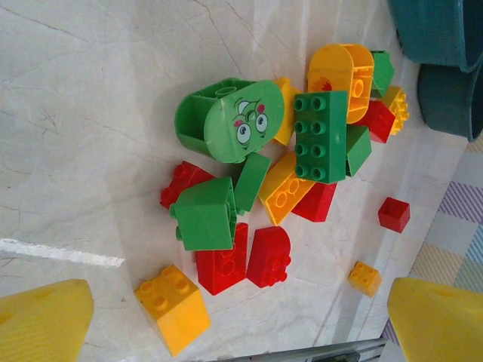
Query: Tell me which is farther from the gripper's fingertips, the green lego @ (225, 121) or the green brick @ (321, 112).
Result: The green brick.
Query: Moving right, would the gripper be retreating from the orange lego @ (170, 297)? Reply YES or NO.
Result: YES.
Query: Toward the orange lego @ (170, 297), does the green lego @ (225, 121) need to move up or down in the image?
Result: Down.
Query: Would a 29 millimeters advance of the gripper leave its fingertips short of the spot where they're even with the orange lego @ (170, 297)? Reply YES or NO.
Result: YES.
